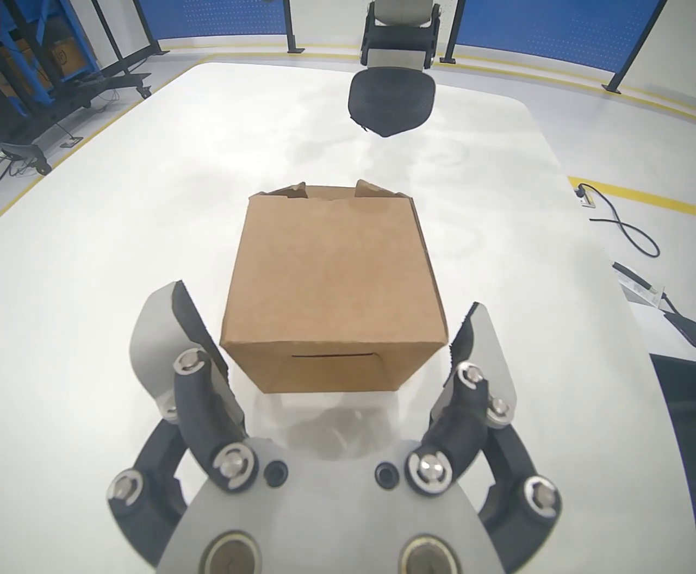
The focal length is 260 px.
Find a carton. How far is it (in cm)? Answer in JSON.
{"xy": [327, 272], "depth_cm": 9.8}
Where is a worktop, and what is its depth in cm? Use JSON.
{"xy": [135, 217], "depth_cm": 23.6}
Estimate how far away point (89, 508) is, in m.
0.12
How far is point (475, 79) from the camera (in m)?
2.02
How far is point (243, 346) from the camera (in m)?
0.09
